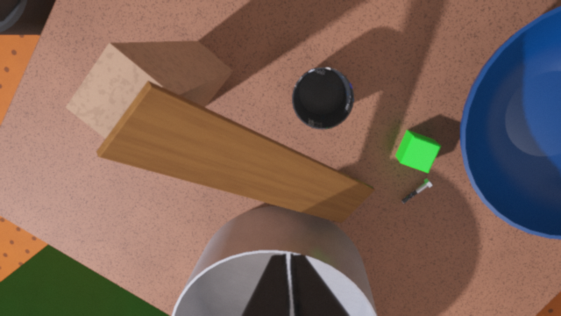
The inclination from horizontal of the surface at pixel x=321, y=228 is 89°.
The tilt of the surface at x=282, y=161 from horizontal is 45°.
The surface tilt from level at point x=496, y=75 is 40°.
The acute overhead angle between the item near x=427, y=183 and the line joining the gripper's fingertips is 43°.
